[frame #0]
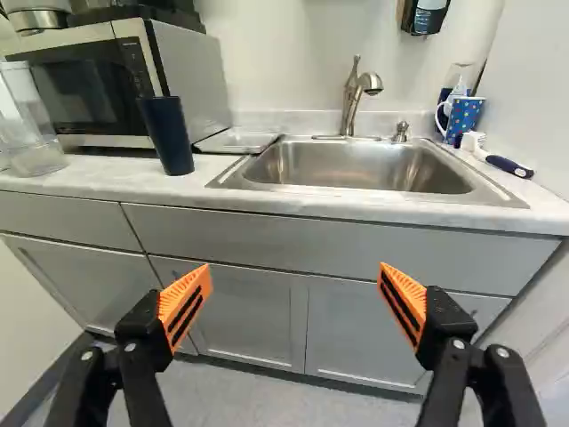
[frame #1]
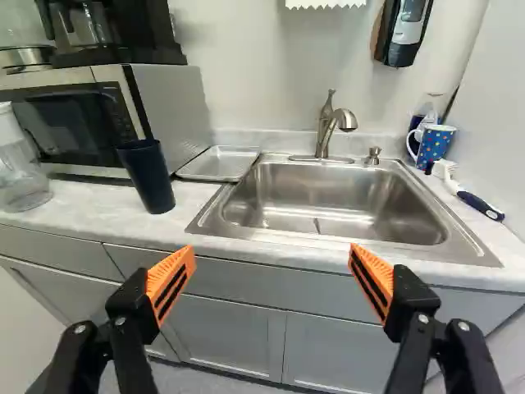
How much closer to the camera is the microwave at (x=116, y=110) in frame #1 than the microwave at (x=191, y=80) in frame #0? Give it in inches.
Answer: 5.7 in
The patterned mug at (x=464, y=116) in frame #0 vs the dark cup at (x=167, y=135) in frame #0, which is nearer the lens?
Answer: the dark cup
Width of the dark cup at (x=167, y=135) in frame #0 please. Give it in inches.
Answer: around 3.2 in
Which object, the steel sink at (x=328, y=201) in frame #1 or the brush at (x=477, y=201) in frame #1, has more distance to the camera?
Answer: the steel sink
